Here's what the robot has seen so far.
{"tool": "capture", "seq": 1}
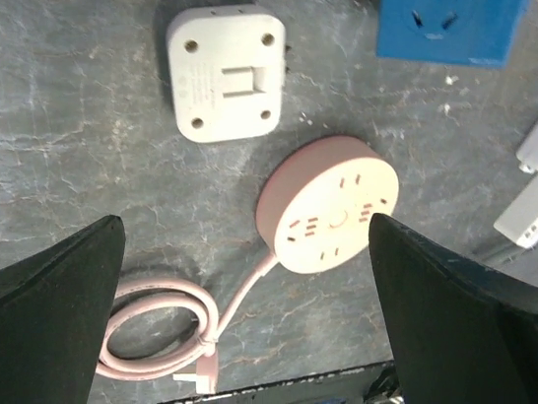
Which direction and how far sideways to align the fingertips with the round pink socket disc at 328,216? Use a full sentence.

The left-right offset of the round pink socket disc at 328,216 with respect to the end effector is 5.5 cm right.

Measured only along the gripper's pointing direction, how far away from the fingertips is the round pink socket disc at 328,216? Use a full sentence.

Projected onto the approach axis, the distance from the fingertips to the round pink socket disc at 328,216 comes to 7.6 cm.

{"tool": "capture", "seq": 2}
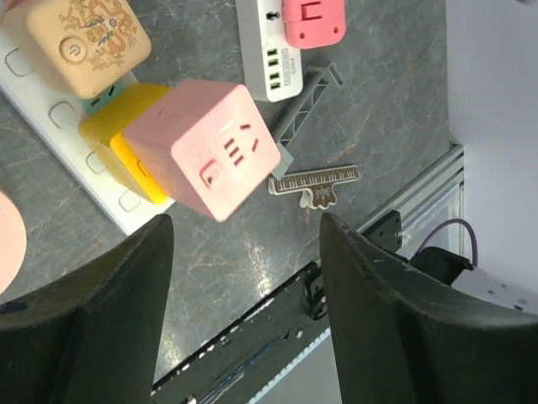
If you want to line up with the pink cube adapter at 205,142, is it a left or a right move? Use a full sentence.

To center on the pink cube adapter at 205,142, the arm must translate left.

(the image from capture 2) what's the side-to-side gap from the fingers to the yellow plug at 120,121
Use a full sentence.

The side-to-side move that centers the gripper on the yellow plug at 120,121 is 7.9 cm left.

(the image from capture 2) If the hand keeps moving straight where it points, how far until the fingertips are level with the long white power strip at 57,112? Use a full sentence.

Along where the gripper points, the separation between its tips and the long white power strip at 57,112 is 13.2 cm.

